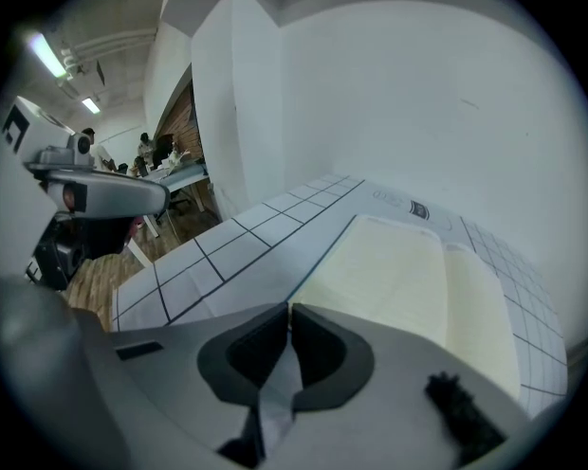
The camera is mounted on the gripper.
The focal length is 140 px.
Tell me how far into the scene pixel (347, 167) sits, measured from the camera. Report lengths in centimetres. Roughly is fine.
Approximately 42 centimetres
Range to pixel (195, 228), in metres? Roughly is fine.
Approximately 1.49 metres
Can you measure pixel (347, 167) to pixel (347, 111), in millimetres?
Approximately 171 millimetres
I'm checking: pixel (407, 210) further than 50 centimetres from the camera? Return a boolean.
False
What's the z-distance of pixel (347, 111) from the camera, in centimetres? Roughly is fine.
Approximately 32 centimetres
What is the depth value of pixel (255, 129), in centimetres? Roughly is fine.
Approximately 41 centimetres
